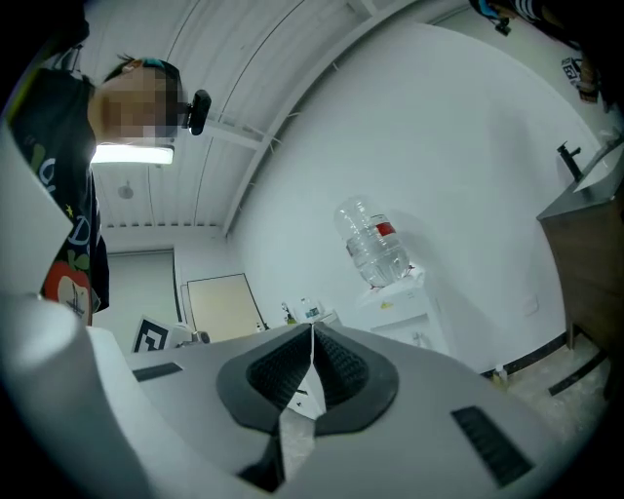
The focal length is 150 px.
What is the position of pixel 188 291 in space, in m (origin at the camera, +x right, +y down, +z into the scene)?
(-1.737, 0.603, 1.653)

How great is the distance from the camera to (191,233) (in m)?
2.26

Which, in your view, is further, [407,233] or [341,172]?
[341,172]

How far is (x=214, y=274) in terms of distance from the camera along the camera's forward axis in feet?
6.96

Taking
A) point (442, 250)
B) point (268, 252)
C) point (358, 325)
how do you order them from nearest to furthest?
point (442, 250) < point (358, 325) < point (268, 252)

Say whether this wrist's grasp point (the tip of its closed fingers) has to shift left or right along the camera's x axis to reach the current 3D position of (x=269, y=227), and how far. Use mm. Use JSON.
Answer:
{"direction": "left", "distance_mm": 511}

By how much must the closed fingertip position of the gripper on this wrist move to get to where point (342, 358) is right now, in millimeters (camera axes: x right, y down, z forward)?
(23, 6, -39)

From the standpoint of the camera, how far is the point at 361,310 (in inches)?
22.24

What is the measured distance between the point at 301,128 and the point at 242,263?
2.16 m

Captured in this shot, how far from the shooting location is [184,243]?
82.65 inches

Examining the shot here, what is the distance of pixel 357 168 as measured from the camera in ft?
2.99

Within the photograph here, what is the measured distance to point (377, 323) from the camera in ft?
1.68

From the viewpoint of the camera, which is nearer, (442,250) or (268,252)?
(442,250)

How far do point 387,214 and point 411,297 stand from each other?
0.52m

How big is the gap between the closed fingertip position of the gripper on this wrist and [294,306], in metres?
1.41

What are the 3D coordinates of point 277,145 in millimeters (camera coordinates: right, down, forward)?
(-445, -1284, 1589)

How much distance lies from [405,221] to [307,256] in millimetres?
798

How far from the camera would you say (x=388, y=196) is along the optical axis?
0.78 meters

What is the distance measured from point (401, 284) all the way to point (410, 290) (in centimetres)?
8.7

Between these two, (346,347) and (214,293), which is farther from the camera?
(214,293)

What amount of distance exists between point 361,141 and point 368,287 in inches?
39.24

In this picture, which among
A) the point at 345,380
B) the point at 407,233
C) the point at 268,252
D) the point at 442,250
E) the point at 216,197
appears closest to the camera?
the point at 345,380

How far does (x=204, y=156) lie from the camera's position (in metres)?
1.45

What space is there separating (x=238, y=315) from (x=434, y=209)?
2361 millimetres

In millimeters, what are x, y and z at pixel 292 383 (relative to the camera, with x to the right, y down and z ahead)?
(-13, 88, 76)

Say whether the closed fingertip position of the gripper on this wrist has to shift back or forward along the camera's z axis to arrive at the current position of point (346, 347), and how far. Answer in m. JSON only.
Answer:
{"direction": "back", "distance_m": 0.040}

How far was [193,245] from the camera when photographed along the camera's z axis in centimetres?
217.8
